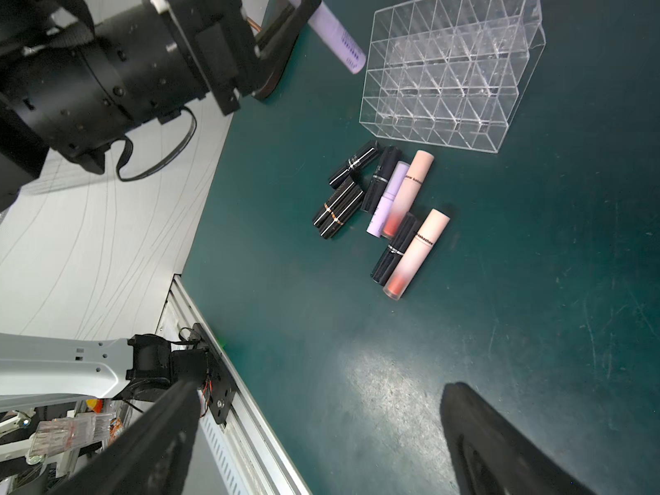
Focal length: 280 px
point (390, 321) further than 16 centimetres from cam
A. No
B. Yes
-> B
